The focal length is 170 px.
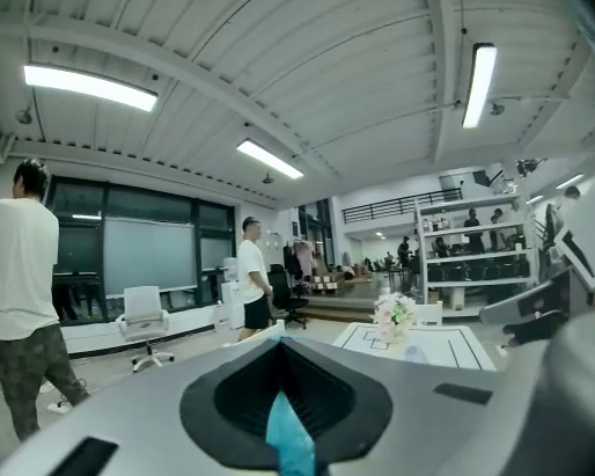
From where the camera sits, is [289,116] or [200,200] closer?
[289,116]

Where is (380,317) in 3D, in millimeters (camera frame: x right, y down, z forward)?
(339, 314, 635)

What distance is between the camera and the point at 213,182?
312.9cm

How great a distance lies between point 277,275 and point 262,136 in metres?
2.324

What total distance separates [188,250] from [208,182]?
4.545ft

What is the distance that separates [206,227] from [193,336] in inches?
84.67

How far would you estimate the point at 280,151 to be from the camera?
2608 millimetres

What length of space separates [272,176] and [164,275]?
274.3 centimetres

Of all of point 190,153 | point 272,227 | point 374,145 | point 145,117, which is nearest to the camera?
point 145,117

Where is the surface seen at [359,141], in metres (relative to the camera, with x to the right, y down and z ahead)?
(0.974, -1.484, 2.506)

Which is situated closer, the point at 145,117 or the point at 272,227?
the point at 145,117

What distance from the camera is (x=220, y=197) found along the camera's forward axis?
3368mm

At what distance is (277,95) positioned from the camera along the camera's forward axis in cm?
157.6

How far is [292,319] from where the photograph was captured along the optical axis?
116.45 inches

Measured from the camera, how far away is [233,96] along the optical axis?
4.440 ft

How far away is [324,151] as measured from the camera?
272.5 centimetres

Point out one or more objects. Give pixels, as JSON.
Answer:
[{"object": "teal scrap", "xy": [289, 451]}]

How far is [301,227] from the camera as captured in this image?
5653 mm
